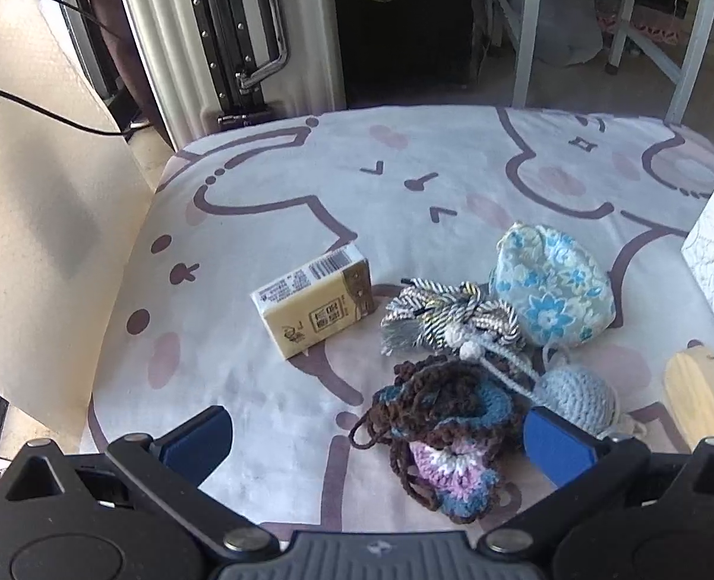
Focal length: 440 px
Q1. Is the floral pouch near x=555, y=290 more distant from the camera than 40 centimeters? Reply YES or NO.
A1. NO

Q2. Say which is nearer to the lens: point x=285, y=367 or the blue yarn ball near x=578, y=391.
A2. the blue yarn ball near x=578, y=391

Q3. I'd like the distance from the camera to the striped tassel near x=439, y=320. [centimeters]
A3. roughly 26.9 centimeters

Q4. Tell me how far into the scene the small carton near x=314, y=299 sits, measured from the camera. [centimeters]
A4. roughly 27.1 centimeters

Q5. Give me the range from the camera to point x=419, y=81. [centimeters]
A5. roughly 82.1 centimeters

Q6. Point x=452, y=294 — depth? [centimeters]
A6. roughly 27.2 centimeters

Q7. Point x=315, y=526 or point x=348, y=92, farther from camera?
A7. point x=348, y=92

